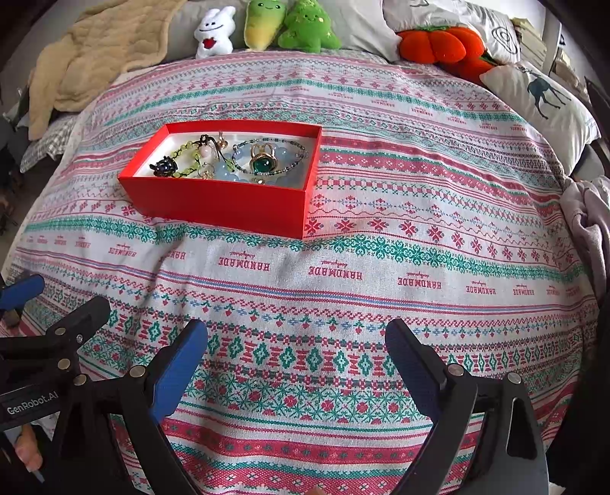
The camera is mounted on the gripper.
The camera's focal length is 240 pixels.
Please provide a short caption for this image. Red box of jewellery on a patterned bedspread
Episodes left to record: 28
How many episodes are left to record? There are 28 episodes left to record.
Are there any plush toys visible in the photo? Yes, several plush toys are visible at the far side of the bed.
I need to know which of the spot at pixel <101, 251> and the spot at pixel <472, 197> is farther from the camera. The spot at pixel <472, 197>
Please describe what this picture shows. An open red box containing jewellery rests on a patterned bedspread, with plush toys and pillows behind it and black gripper jaws with blue pads in the foreground.
